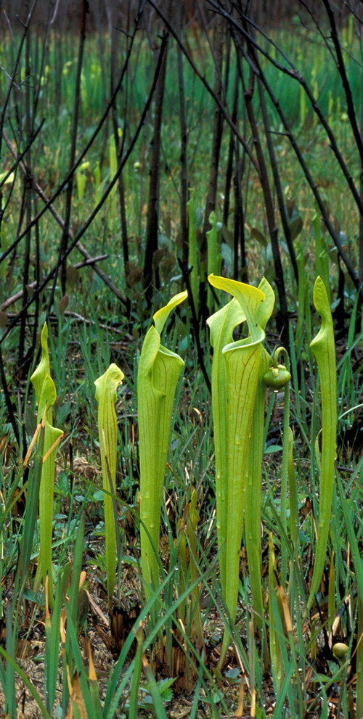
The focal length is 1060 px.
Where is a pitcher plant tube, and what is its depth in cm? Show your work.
Location: (234, 422)
Opposite edges: (220, 666), (240, 283)
Size in the image = √((240 − 220)² + (666 − 283)²) = 384 px
Real size ≈ 53.0 cm
Depth = focal length × real size ÷ size in the image = 1060 × 53.0 ÷ 384 = 146.3 cm
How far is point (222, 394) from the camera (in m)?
1.471
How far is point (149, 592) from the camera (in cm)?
153.1
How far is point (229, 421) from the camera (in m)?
1.449
